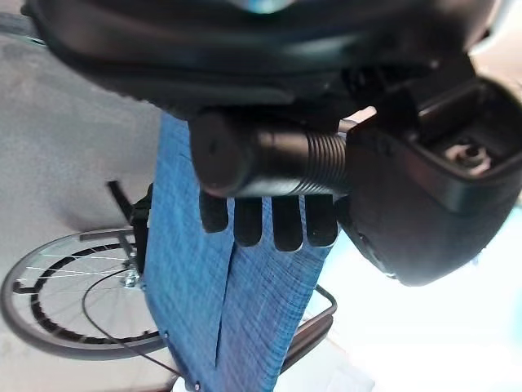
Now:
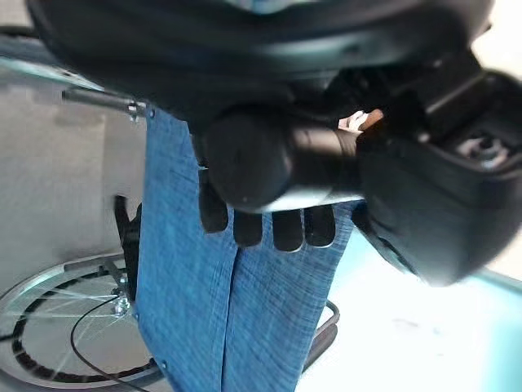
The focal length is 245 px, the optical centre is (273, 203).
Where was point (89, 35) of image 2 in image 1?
on the gripper
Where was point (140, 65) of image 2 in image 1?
on the gripper
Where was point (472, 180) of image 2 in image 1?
on the gripper
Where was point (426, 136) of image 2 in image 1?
on the gripper
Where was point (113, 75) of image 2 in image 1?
on the gripper
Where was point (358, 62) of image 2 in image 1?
on the gripper
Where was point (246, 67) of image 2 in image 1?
on the gripper
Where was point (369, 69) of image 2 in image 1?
on the gripper
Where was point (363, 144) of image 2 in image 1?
on the gripper
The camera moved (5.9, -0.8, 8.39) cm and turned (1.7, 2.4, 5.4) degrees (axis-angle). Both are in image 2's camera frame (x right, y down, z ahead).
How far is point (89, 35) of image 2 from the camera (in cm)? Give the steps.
Same point in image 1: it moves with the camera, so can't triangulate
Depth by eye ≈ 4.5 cm
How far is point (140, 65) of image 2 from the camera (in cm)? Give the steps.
Same point in image 1: it moves with the camera, so can't triangulate
Depth by eye ≈ 5.0 cm
